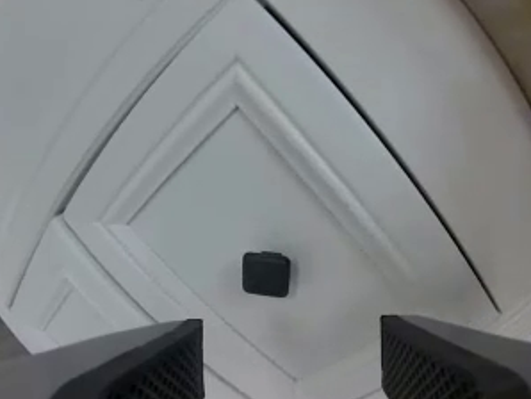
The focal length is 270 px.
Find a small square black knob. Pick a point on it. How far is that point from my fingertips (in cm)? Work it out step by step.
Where the fingertips would meet: at (314, 315), depth ≈ 11.0 cm
Small square black knob: at (266, 273), depth ≈ 18.4 cm
Forward = object depth − fingertip depth = 18.4 − 11.0 = 7.4 cm
Right of the fingertips ≈ -2.8 cm
Down from the fingertips ≈ 0.4 cm
Straight-line distance = √(forward² + right² + down²) = √(7.4² + (-2.8)² + 0.4²) = 7.9 cm
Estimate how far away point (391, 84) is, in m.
0.153
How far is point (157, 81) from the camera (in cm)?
16.3
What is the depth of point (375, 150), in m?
0.163
